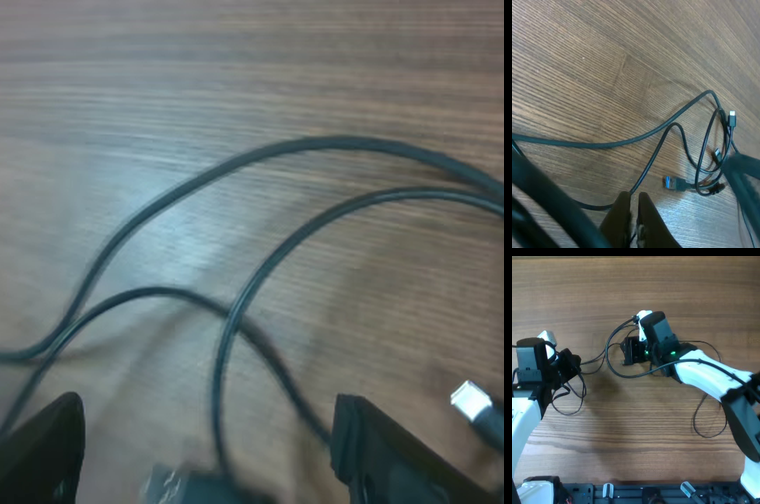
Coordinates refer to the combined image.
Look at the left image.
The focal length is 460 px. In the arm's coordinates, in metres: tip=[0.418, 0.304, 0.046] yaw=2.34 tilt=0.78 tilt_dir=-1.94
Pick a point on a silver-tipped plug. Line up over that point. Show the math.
Silver-tipped plug: pixel (479, 408)
Spot straight below the gripper: (284, 401)
Error right in the image ≈ 0.055 m
Error up in the image ≈ -0.001 m
Image right, in the arm's axes = (cos(yaw), sin(yaw)) = (cos(2.34), sin(2.34)) = (-0.696, 0.718)
Image up, in the arm's axes = (-sin(yaw), cos(yaw)) = (-0.718, -0.696)
Move = error right × image right + error up × image up = 0.055 × (-0.696, 0.718) + (-0.001) × (-0.718, -0.696) = (-0.038, 0.040) m
New position = tip + move = (0.418, 0.304) + (-0.038, 0.040) = (0.380, 0.344) m
Length of the move = √((-0.038)² + 0.040²) = 0.055 m
Lined up before the move (within 0.02 m)? 0.055 ≥ 0.02, so no
